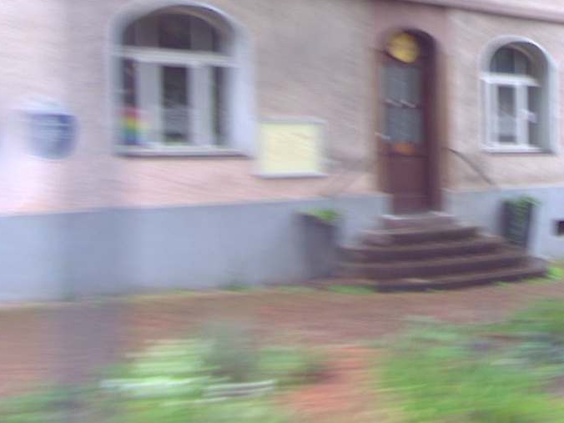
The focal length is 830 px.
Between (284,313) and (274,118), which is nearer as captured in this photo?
(284,313)

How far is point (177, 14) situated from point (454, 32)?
12.8 feet

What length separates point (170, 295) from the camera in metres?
9.16

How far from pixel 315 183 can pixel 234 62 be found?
1.78 metres

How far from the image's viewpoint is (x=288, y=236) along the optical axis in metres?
10.3

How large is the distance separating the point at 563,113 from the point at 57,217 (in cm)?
801

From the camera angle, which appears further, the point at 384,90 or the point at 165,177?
the point at 384,90

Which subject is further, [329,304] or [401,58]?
[401,58]

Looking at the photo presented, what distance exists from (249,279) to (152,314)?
7.34ft

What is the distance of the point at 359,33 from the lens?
10877 mm

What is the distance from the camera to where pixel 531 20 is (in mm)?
12479

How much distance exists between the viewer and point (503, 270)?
10.2 meters

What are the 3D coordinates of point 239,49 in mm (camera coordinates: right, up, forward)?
(-490, 1900, 10228)

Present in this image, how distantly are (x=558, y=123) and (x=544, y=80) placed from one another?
72 cm

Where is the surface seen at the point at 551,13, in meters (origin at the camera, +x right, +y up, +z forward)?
(4.27, 3.03, 12.63)

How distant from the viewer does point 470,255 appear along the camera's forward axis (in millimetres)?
10462

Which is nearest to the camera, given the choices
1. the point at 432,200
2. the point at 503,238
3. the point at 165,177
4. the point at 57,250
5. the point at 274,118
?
the point at 57,250

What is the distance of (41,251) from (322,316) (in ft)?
9.92

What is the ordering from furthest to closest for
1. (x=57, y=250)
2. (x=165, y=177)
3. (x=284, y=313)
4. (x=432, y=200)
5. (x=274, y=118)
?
(x=432, y=200), (x=274, y=118), (x=165, y=177), (x=57, y=250), (x=284, y=313)

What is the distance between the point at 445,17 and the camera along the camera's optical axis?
11617mm

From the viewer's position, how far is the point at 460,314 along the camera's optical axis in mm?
8077

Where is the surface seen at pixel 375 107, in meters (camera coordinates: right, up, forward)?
(1.28, 1.35, 11.09)

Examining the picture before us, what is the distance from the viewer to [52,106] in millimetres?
9039
